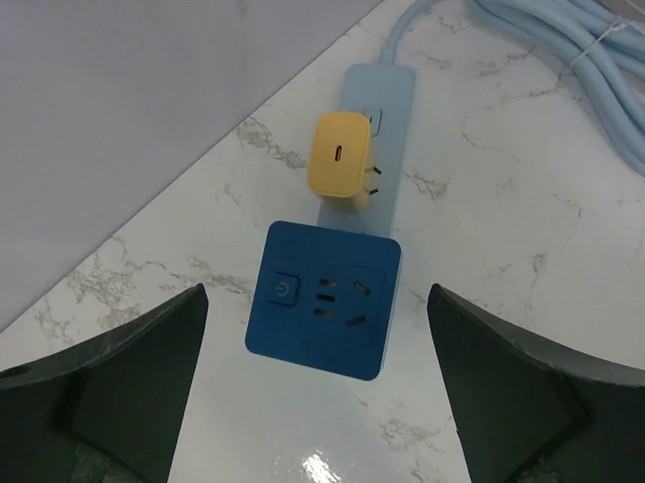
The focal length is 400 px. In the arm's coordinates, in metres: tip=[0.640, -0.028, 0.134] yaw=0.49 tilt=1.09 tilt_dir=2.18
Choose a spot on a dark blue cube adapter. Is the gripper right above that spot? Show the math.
Dark blue cube adapter: pixel (323, 312)
Going straight down, the gripper lands at: (325, 300)
Error right in the picture ~ -0.001 m
Error up in the picture ~ -0.005 m
Picture right, in the arm's axes = (cos(yaw), sin(yaw)) = (cos(0.49), sin(0.49)) = (0.882, 0.471)
Picture up, in the arm's axes = (-sin(yaw), cos(yaw)) = (-0.471, 0.882)
Move = error right * picture right + error up * picture up = -0.001 * (0.882, 0.471) + (-0.005) * (-0.471, 0.882) = (0.001, -0.005) m
Target = tip + move = (0.640, -0.028) + (0.001, -0.005) = (0.641, -0.033) m
Length of the move = sqrt(0.001**2 + (-0.005)**2) = 0.005 m
Lined up (within 0.02 m)? 0.005 < 0.02, so yes
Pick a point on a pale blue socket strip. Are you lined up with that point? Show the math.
Pale blue socket strip: pixel (395, 100)
Going straight down, the gripper lands at: (325, 300)
Error right in the picture ~ 0.033 m
Error up in the picture ~ 0.125 m
Picture right, in the arm's axes = (cos(yaw), sin(yaw)) = (cos(0.49), sin(0.49)) = (0.882, 0.471)
Picture up, in the arm's axes = (-sin(yaw), cos(yaw)) = (-0.471, 0.882)
Move = error right * picture right + error up * picture up = 0.033 * (0.882, 0.471) + 0.125 * (-0.471, 0.882) = (-0.030, 0.126) m
Target = tip + move = (0.640, -0.028) + (-0.030, 0.126) = (0.610, 0.098) m
Length of the move = sqrt((-0.030)**2 + 0.126**2) = 0.130 m
Lined up (within 0.02 m)? 0.130 >= 0.02, so no
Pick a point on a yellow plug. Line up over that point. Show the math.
Yellow plug: pixel (341, 159)
Going straight down, the gripper lands at: (325, 300)
Error right in the picture ~ 0.006 m
Error up in the picture ~ 0.068 m
Picture right, in the arm's axes = (cos(yaw), sin(yaw)) = (cos(0.49), sin(0.49)) = (0.882, 0.471)
Picture up, in the arm's axes = (-sin(yaw), cos(yaw)) = (-0.471, 0.882)
Move = error right * picture right + error up * picture up = 0.006 * (0.882, 0.471) + 0.068 * (-0.471, 0.882) = (-0.027, 0.063) m
Target = tip + move = (0.640, -0.028) + (-0.027, 0.063) = (0.613, 0.035) m
Length of the move = sqrt((-0.027)**2 + 0.063**2) = 0.069 m
Lined up already (within 0.02 m)? 0.069 >= 0.02, so no
